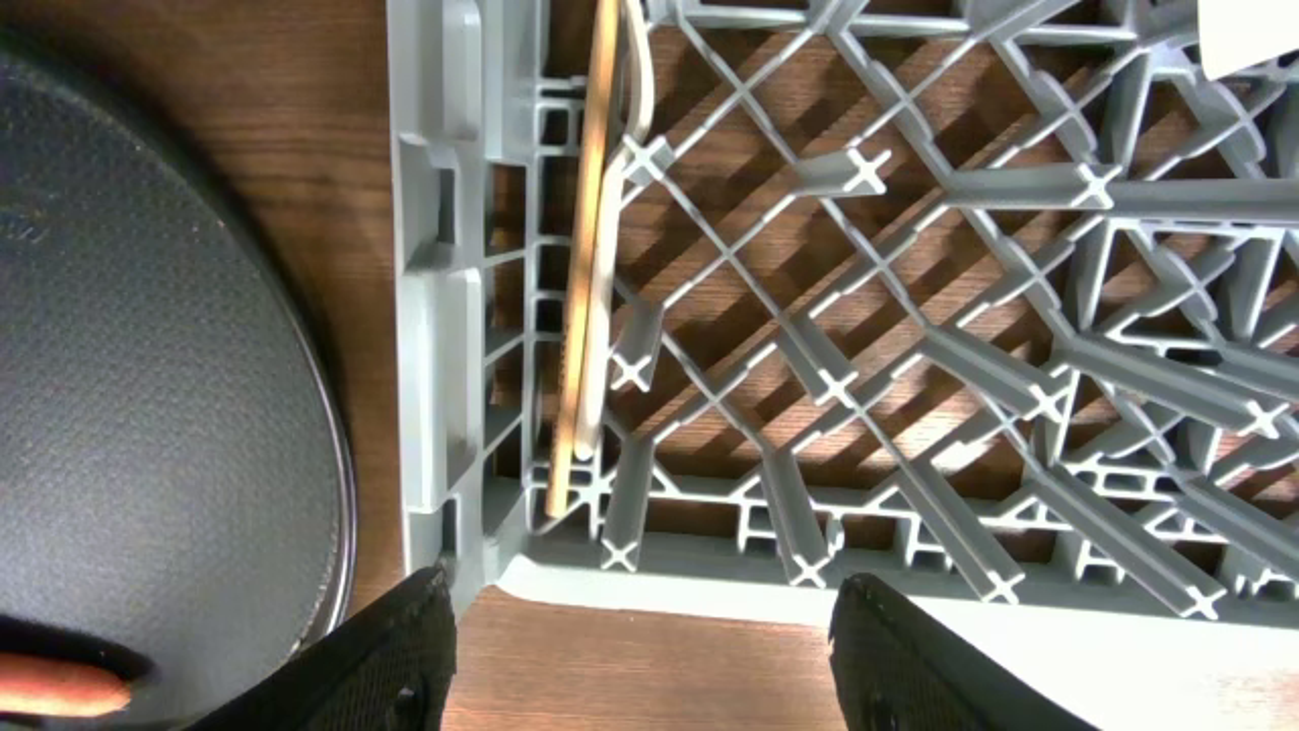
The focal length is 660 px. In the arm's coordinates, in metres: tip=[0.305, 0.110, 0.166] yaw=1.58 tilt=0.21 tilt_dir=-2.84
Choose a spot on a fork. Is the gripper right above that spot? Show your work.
Fork: at (583, 267)
Where the gripper would land: (671, 360)
Offset right in the image: about -0.030 m
Offset up in the image: about 0.036 m
Image right, in the arm's axes = (cos(yaw), sin(yaw)) = (cos(1.58), sin(1.58)) = (-0.009, 1.000)
Image up, in the arm's axes = (-sin(yaw), cos(yaw)) = (-1.000, -0.009)
Move = offset right * image right + offset up * image up = -0.030 * (-0.009, 1.000) + 0.036 * (-1.000, -0.009) = (-0.036, -0.030) m
Goal = tip + move = (0.305, 0.110) + (-0.036, -0.030) = (0.269, 0.080) m
Distance to move = sqrt((-0.036)^2 + (-0.030)^2) = 0.047 m
Lined up (within 0.02 m)? 0.047 >= 0.02, so no
